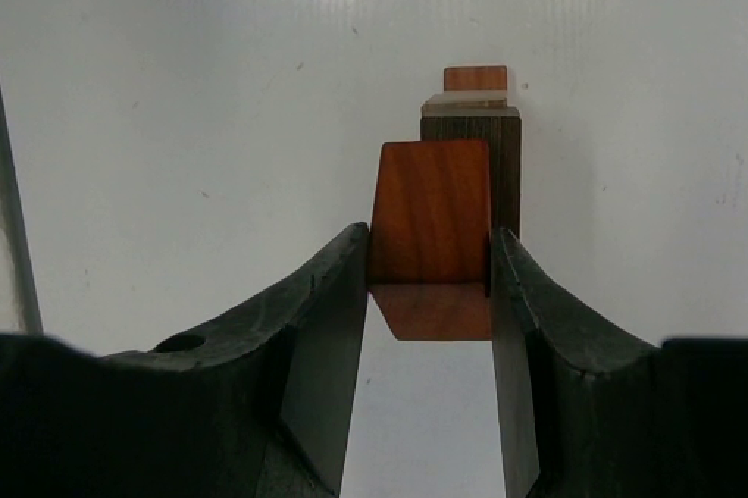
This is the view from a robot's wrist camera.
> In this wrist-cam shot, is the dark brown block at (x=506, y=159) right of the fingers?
Yes
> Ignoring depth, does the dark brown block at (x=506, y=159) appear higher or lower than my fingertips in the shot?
Higher
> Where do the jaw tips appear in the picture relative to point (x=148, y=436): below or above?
Above
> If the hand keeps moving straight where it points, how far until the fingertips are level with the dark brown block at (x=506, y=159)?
~30 millimetres
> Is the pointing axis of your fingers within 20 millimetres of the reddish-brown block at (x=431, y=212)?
Yes
